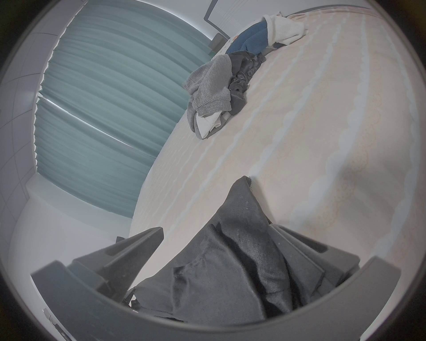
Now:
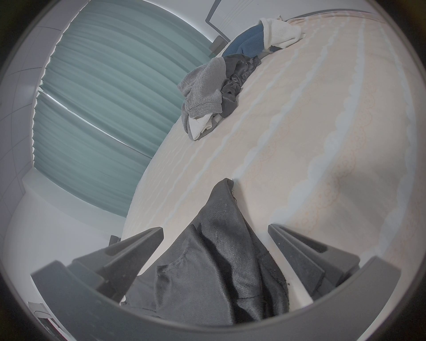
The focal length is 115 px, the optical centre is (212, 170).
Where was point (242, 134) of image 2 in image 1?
[255, 131]
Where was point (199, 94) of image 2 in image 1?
[207, 92]
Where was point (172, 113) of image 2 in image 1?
[174, 112]
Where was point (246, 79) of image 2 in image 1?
[252, 76]
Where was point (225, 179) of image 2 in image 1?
[244, 177]
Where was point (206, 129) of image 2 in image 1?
[214, 127]
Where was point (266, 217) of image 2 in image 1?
[288, 213]
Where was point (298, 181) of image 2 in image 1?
[317, 177]
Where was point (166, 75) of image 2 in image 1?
[167, 74]
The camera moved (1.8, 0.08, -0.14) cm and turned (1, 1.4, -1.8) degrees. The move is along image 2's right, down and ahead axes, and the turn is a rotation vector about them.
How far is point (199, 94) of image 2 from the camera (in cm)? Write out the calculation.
In image 1: (207, 92)
Lens distortion: too large to triangulate
Depth by eye ≈ 21.4 cm
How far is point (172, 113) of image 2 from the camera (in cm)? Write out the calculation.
In image 1: (174, 112)
Lens distortion: too large to triangulate
Depth by eye ≈ 131.5 cm
